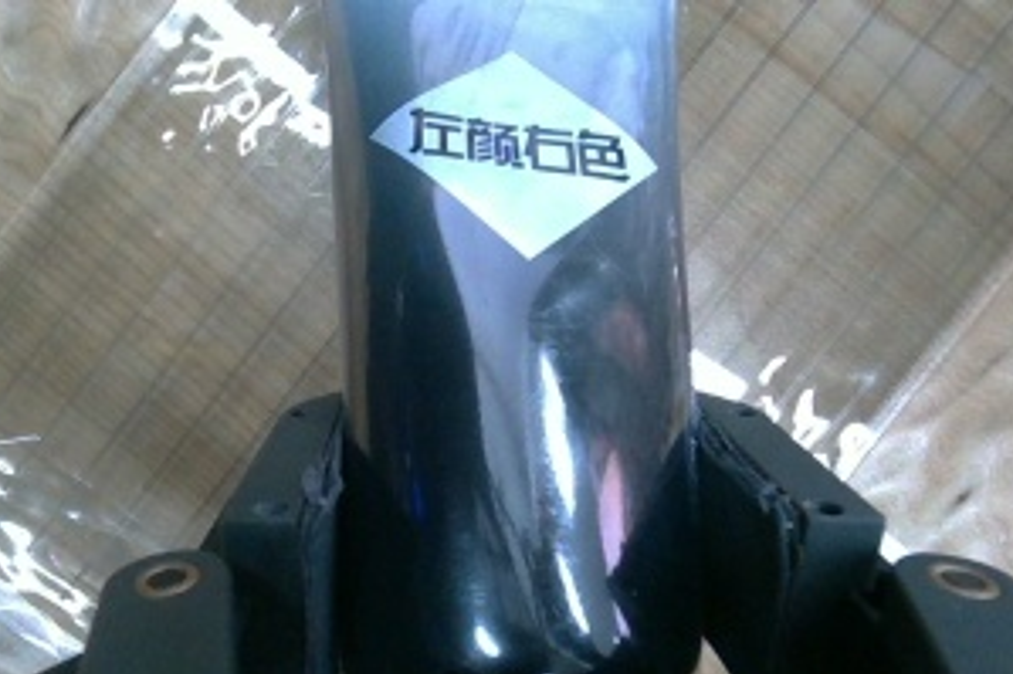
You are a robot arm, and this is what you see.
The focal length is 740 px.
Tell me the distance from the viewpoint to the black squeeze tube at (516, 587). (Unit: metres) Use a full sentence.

The black squeeze tube at (516, 587) has a depth from the camera of 0.075 m.

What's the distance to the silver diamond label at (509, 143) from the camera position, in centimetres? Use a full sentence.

Along the camera's viewing axis, the silver diamond label at (509, 143) is 7.8 cm out.

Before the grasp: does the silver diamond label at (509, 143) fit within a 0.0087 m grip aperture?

no

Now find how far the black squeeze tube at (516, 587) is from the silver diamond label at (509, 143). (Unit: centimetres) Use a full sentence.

The real-world distance between the silver diamond label at (509, 143) and the black squeeze tube at (516, 587) is approximately 4.6 cm.

